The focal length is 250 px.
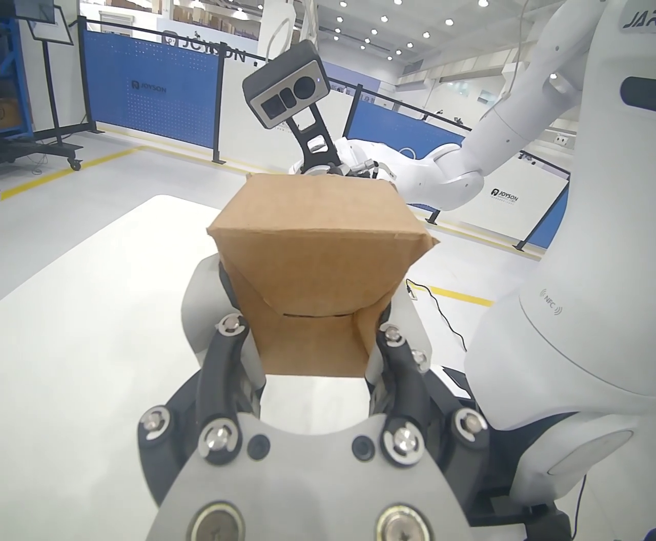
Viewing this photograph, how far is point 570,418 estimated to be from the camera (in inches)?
11.65

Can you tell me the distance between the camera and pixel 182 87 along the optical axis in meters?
2.507

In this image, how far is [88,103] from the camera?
2.601 meters

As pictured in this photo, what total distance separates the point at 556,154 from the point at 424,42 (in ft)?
11.302

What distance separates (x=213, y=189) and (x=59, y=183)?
1.137 metres

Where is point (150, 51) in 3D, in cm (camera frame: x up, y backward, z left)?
(229.8, -230.8, 167.5)

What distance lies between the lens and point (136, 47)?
2.279 metres

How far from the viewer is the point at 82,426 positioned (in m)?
0.243

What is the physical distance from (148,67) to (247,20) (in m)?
2.376

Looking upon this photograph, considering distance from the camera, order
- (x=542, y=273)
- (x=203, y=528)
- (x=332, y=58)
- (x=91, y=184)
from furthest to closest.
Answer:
(x=332, y=58) → (x=91, y=184) → (x=542, y=273) → (x=203, y=528)

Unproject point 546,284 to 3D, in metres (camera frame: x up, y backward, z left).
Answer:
(-0.011, -0.303, -0.303)

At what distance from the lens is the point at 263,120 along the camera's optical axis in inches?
8.31

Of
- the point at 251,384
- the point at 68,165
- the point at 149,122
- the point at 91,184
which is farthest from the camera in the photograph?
the point at 149,122

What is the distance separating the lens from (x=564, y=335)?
0.272 m

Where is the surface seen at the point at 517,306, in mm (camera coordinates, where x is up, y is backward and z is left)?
(-45, -349, -301)

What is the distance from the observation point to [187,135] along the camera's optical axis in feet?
9.210

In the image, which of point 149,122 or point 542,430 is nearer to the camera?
point 542,430

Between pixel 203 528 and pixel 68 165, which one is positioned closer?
pixel 203 528

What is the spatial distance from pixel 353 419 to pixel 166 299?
14.08 inches

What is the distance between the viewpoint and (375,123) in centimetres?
265.3

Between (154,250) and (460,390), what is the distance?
0.923m

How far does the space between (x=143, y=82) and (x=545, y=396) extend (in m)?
3.797

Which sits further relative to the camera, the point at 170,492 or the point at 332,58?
the point at 332,58
